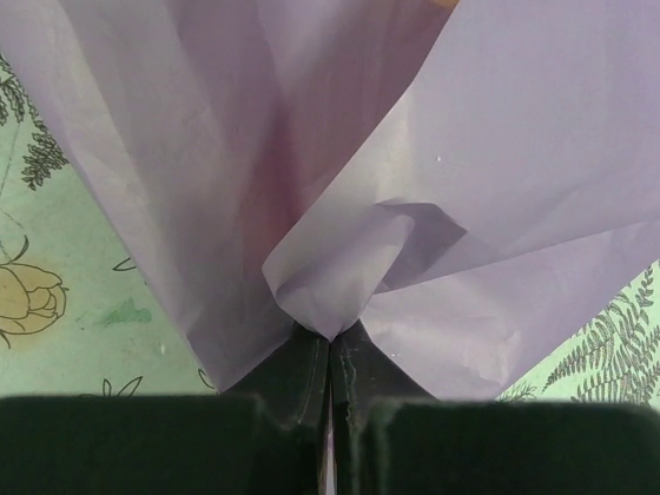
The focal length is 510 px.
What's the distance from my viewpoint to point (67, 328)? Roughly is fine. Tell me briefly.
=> The camera sees point (67, 328) at a depth of 0.12 metres.
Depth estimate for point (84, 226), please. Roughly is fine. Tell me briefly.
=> The estimated depth of point (84, 226) from the camera is 0.12 metres.
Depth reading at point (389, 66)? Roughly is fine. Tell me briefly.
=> Looking through the camera, point (389, 66) is about 0.16 metres away.
